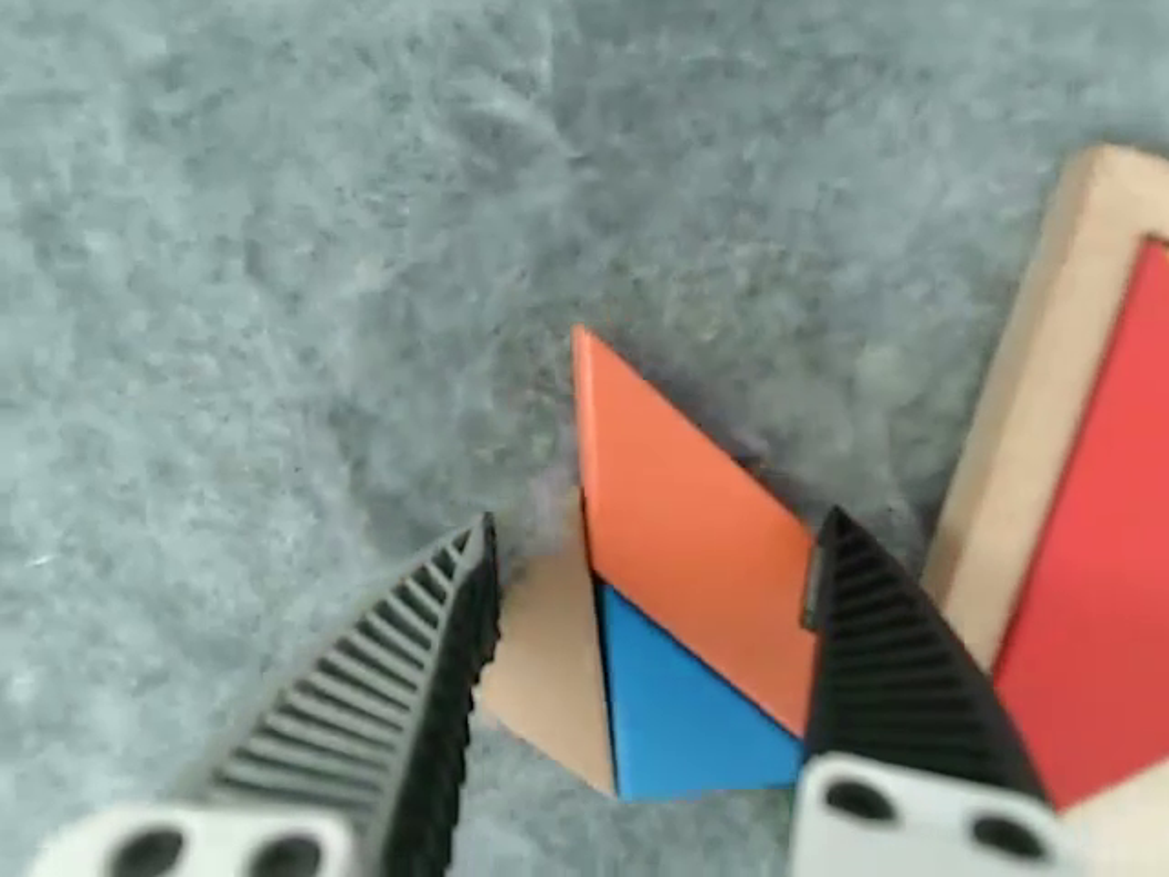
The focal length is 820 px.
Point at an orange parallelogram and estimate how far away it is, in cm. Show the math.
Location: (691, 538)
Opposite edges: (626, 599), (743, 470)
Span in the image = sqrt((743 - 626)^2 + (599 - 470)^2) = 174 px
Actual span ≈ 2.6 cm
Depth = focal length * actual span / span in the image = 820 * 2.6 / 174 = 12.3 cm
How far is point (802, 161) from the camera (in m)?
0.122
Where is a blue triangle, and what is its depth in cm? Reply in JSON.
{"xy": [687, 735], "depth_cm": 12.6}
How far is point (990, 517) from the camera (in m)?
0.121
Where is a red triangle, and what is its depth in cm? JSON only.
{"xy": [1082, 671], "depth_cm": 12.3}
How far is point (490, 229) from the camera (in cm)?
12.3
